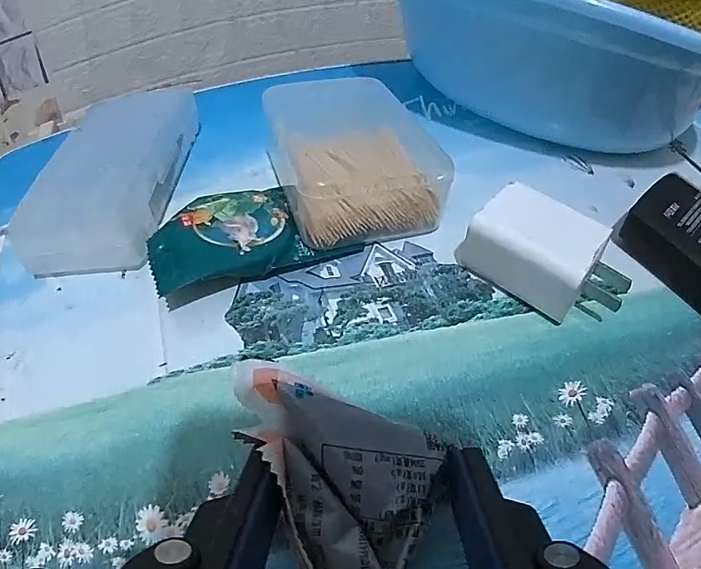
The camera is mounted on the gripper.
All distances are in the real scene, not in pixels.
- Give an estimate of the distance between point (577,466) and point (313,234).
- about 12.3 cm
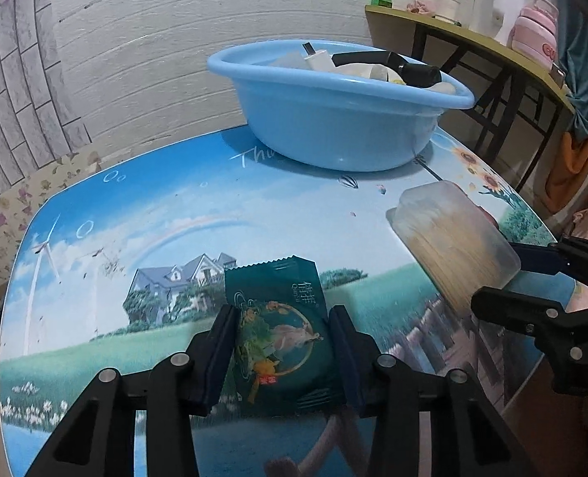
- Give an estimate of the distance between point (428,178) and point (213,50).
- about 62.5 cm
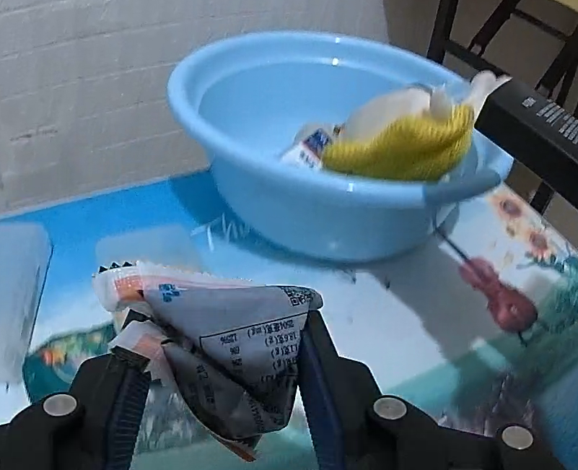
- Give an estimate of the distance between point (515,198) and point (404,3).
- about 70.7 cm
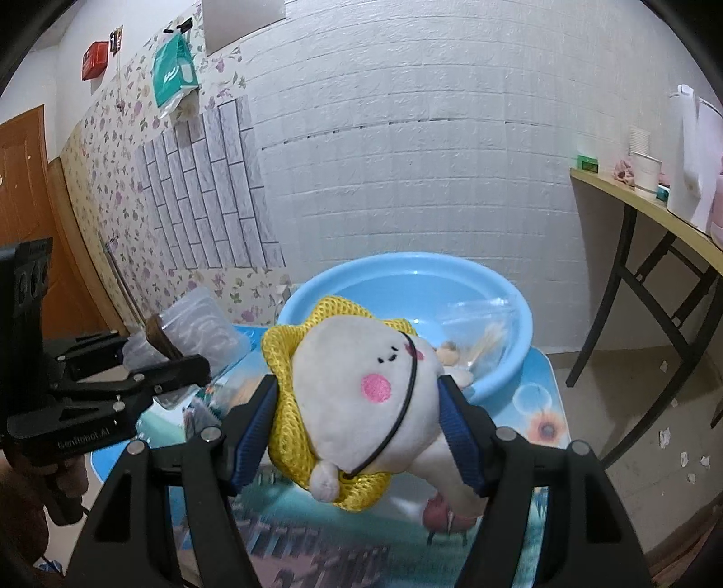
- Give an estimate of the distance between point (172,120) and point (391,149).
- about 78.3 cm
